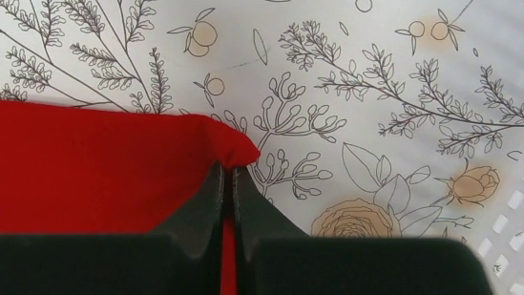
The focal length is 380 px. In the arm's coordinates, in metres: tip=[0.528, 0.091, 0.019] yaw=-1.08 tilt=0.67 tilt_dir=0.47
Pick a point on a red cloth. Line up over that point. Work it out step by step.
Red cloth: at (15, 166)
Spot straight below the gripper: (229, 164)
Offset right in the image ~ -0.086 m
Offset up in the image ~ 0.001 m
Image right, in the arm's axes = (cos(yaw), sin(yaw)) = (cos(-1.08), sin(-1.08)) = (0.471, -0.882)
Image up, in the arm's axes = (-sin(yaw), cos(yaw)) = (0.882, 0.471)
Move = offset right * image right + offset up * image up = -0.086 * (0.471, -0.882) + 0.001 * (0.882, 0.471) = (-0.040, 0.076) m
New position = tip + move = (0.528, 0.091) + (-0.040, 0.076) = (0.488, 0.167) m
Length of the move = sqrt((-0.040)**2 + 0.076**2) = 0.086 m
Already lined up (within 0.02 m)? 0.086 >= 0.02, so no
